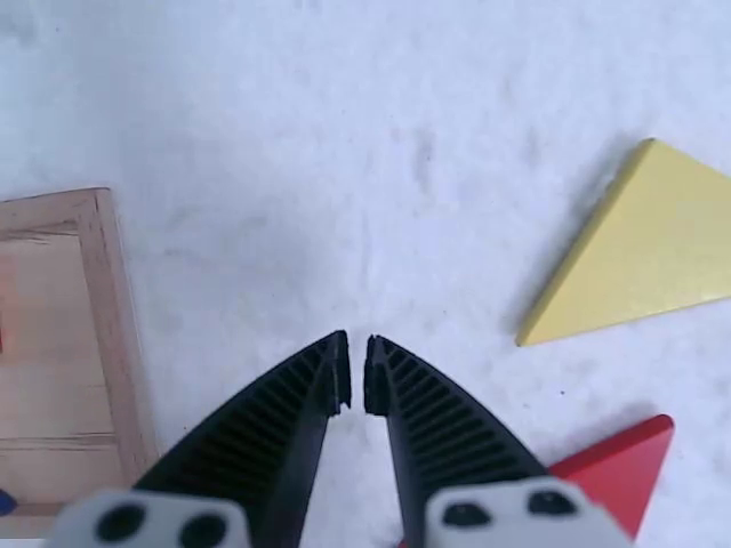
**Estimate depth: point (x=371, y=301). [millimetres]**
166

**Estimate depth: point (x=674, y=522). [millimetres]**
166

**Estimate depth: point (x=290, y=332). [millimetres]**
171

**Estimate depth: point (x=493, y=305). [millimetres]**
161

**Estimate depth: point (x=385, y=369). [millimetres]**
117

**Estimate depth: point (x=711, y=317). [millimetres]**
154

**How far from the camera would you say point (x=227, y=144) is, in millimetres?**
162

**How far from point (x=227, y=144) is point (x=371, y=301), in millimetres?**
67

